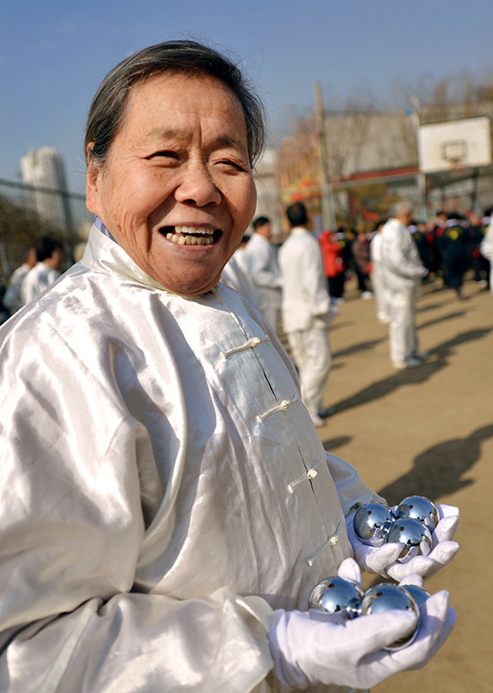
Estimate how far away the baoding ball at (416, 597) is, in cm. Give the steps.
Endpoints: (402, 585), (420, 609)
Physical span ~ 5.0 cm
Apparent span = sqrt((420 - 402)**2 + (609 - 585)**2) = 30 px
Focal length ~ 610 px
Depth = focal length * physical span / apparent span = 610 * 5.0 / 30 = 101.7 cm
